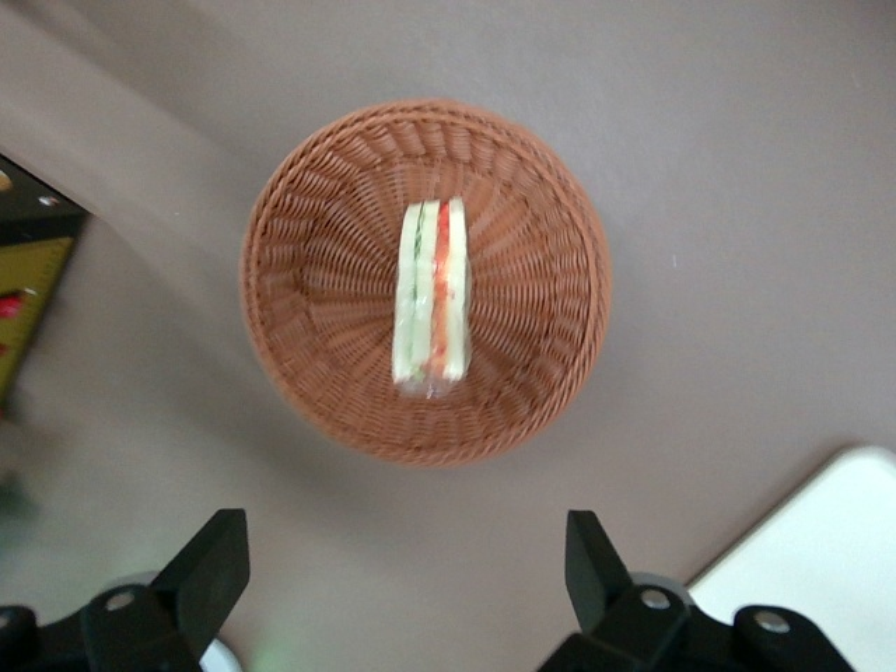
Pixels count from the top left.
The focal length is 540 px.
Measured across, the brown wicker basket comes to 288 mm.
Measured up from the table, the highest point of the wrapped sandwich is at 132 mm.
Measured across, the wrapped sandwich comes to 51 mm.
